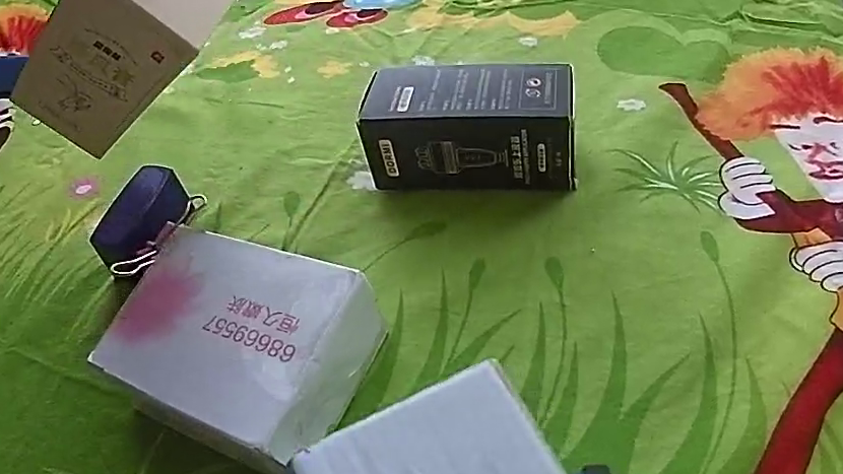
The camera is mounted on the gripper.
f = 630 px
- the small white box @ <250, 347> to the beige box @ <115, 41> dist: 10.9 cm
